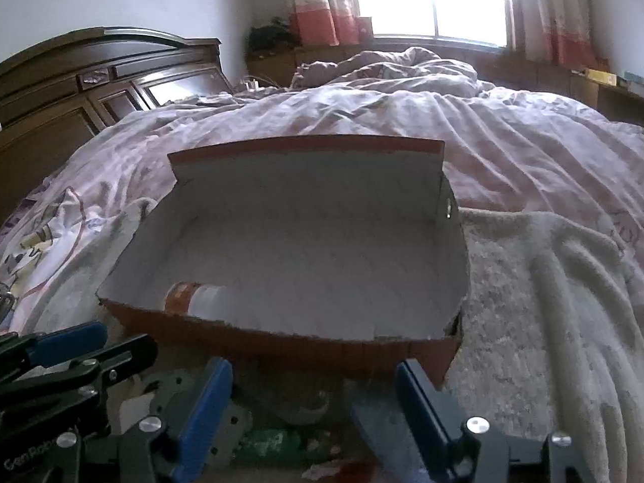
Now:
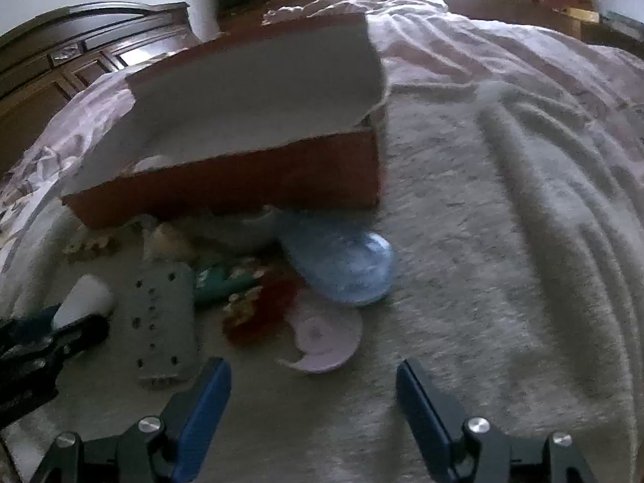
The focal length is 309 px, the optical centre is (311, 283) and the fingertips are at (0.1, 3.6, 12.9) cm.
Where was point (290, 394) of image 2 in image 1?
out of view
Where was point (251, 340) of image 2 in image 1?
out of view
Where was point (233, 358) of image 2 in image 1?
out of view
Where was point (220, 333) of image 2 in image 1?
out of view
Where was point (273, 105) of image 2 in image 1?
[327, 220]
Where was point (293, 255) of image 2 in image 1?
[366, 432]
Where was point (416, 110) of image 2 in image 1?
[473, 250]
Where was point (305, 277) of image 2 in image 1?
[378, 455]
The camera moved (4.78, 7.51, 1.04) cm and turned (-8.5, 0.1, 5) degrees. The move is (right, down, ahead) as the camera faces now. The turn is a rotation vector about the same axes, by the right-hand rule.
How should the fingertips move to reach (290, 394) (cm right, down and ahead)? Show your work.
Same point in image 1: out of view, so can't triangulate
Depth ~ 13.0 cm
Right of the camera ~ -0.9 cm
Down from the camera ~ 4.9 cm
From the fingertips = (right, down, depth) - fingertips = (-0.9, 4.9, 13.0) - (0.1, 3.6, 12.9) = (-1.0, 1.3, 0.1) cm
Between the fingers? maybe
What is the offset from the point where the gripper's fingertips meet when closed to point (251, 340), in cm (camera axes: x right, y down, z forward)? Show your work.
Same point in image 1: out of view, so can't triangulate
Depth ~ 14.3 cm
Right of the camera = (x - centre x) * depth / focal length = (251 - 311) * 14.3 / 309 = -2.8 cm
Down from the camera = (y - centre y) * depth / focal length = (340 - 283) * 14.3 / 309 = 2.6 cm
From the fingertips = (right, down, depth) - fingertips = (-2.8, 2.6, 14.3) - (0.1, 3.6, 12.9) = (-2.9, -1.0, 1.4) cm
Between the fingers? no
